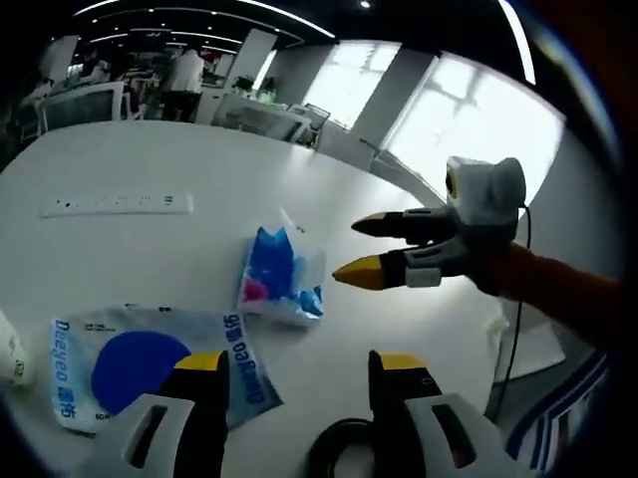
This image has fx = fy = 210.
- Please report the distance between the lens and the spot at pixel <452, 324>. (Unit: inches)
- 14.7 inches
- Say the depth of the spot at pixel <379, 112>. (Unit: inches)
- 82.9 inches
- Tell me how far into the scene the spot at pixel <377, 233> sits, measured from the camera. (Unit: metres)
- 0.246 metres
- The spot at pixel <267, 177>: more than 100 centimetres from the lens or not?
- no
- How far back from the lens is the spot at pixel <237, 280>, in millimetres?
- 243 millimetres
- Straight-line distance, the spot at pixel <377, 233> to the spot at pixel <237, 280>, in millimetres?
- 178 millimetres
